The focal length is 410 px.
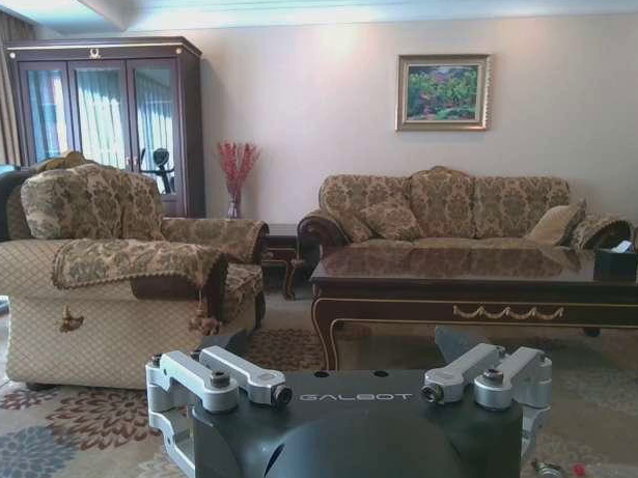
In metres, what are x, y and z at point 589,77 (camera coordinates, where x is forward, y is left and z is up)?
(3.528, -2.363, 1.413)

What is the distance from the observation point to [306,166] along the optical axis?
12.727 feet

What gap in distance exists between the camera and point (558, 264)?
6.629ft

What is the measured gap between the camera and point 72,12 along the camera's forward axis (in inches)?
136.80

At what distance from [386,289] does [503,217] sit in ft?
6.817

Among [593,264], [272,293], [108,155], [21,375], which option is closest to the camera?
[21,375]

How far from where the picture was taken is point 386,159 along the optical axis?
379.7 centimetres

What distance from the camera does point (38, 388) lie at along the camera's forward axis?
1832 millimetres

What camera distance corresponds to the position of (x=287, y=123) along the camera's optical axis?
12.600 ft

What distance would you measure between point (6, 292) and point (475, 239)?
3167 mm

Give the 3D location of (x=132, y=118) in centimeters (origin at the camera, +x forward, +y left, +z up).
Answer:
(354.0, 161.6, 104.3)

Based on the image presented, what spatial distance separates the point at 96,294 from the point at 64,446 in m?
0.539

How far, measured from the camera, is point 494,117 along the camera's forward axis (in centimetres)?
365.3

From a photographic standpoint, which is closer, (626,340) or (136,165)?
(626,340)

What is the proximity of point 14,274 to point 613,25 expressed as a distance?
458.4 cm

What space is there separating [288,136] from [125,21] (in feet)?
6.142

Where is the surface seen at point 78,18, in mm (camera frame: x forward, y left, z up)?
(3599, 2121, 1950)

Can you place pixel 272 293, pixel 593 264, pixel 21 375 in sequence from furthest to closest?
pixel 272 293 > pixel 593 264 > pixel 21 375

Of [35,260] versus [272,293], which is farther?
[272,293]

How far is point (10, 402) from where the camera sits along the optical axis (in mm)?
1720

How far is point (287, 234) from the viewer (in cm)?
316.5

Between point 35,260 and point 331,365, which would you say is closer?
point 35,260

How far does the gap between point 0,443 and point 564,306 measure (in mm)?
2260
